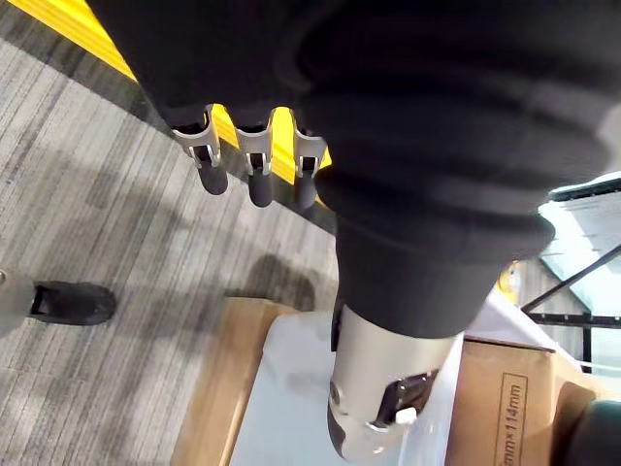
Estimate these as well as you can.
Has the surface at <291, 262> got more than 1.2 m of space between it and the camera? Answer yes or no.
No
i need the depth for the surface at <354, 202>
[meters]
Close to 0.062 m.
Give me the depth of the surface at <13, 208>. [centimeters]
Approximately 47.9 cm.
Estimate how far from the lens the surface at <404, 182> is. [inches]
Its depth is about 2.2 in.
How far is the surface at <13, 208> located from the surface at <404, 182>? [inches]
Roughly 26.4 in.
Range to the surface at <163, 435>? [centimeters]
About 57.4 cm from the camera.
